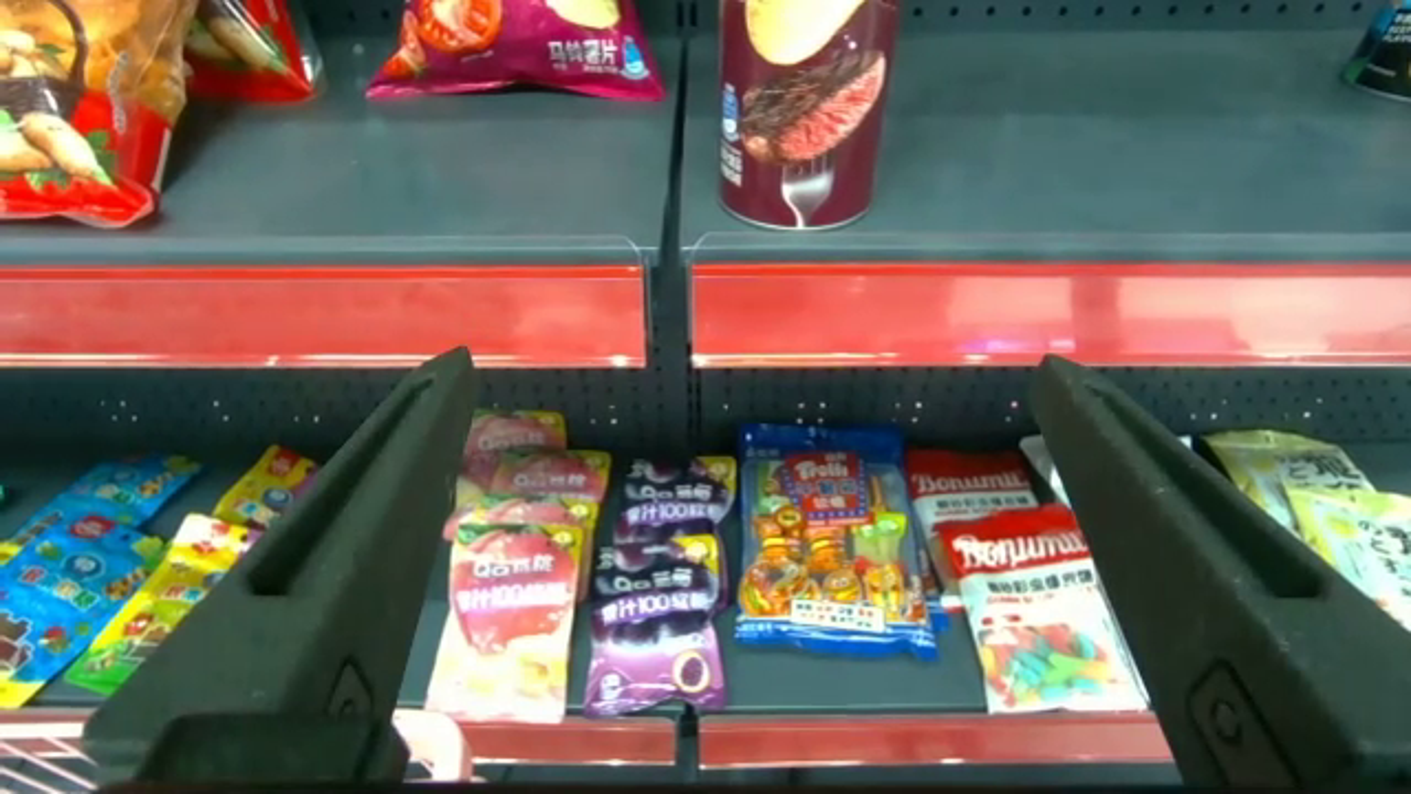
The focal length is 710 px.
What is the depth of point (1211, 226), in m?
0.28
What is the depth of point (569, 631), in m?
0.58
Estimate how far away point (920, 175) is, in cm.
31.4
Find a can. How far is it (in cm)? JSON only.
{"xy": [805, 47], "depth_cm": 23.8}
